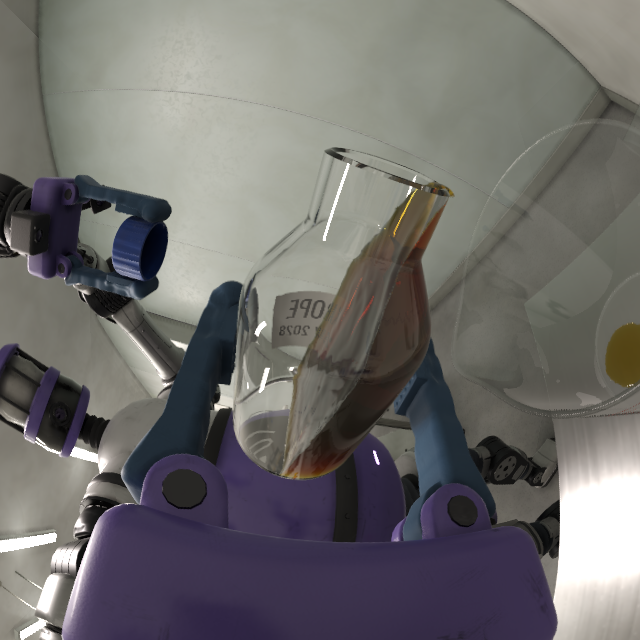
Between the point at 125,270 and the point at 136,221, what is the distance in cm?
3.7

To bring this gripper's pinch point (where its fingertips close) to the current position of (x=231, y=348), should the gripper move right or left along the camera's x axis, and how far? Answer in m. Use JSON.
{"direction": "left", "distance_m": 0.031}

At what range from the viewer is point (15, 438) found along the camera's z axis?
49.39 inches

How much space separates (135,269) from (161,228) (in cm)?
4.5

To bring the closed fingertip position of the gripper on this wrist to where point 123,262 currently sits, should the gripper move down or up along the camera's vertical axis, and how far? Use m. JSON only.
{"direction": "up", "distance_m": 0.046}

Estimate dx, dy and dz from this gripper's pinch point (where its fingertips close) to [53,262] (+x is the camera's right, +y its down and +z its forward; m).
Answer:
(-0.229, -0.054, 0.038)

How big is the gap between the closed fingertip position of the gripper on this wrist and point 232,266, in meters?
1.975

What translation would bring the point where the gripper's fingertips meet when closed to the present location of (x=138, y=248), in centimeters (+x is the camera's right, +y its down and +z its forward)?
(-12.6, -5.4, 3.5)

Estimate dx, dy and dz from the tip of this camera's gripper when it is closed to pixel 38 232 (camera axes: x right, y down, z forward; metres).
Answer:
(-0.217, -0.072, 0.007)

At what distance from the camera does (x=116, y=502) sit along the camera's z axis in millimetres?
231

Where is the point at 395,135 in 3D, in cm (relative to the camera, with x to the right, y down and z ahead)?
(34.1, -83.3, 110.9)

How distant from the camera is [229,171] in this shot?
4.452ft

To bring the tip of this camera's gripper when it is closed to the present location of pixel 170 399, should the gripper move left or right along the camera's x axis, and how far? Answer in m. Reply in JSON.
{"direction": "left", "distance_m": 0.040}

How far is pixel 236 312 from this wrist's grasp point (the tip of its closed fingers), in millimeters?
43

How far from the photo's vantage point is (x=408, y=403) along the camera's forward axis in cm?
11.0

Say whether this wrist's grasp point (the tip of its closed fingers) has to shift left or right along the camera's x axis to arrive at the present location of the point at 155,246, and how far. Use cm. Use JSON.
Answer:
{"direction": "left", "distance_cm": 13.9}

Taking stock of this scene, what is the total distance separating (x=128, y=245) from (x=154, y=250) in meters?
0.045

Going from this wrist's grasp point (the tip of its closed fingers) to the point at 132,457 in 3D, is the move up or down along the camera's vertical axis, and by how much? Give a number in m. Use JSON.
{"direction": "down", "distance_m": 0.026}

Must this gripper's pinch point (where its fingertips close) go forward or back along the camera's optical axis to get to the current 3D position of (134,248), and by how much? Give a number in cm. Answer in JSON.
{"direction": "forward", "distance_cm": 3.5}

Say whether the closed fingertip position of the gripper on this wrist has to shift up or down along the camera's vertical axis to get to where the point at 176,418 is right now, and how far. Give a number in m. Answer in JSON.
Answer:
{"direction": "down", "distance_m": 0.020}
